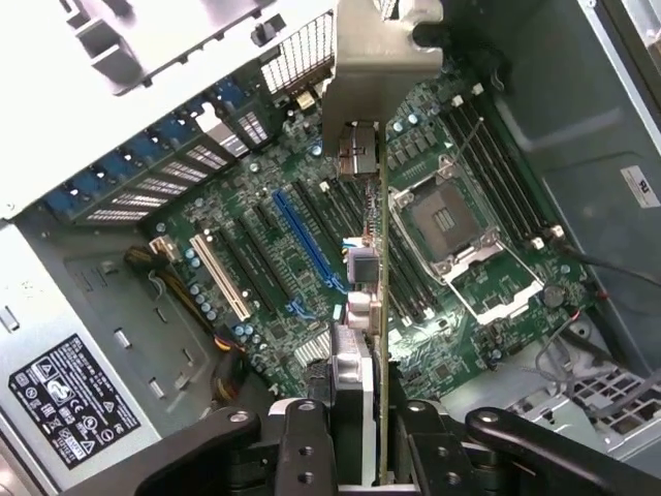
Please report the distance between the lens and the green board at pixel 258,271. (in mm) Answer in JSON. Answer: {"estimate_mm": 371}
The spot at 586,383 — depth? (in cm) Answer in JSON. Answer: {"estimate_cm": 38.5}
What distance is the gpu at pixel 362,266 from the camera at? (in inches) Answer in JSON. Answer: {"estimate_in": 5.2}
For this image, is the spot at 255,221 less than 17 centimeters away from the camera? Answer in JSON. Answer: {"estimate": false}
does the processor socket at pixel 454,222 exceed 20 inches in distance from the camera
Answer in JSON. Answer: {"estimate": false}
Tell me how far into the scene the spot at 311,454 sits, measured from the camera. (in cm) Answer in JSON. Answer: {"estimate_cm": 8.3}
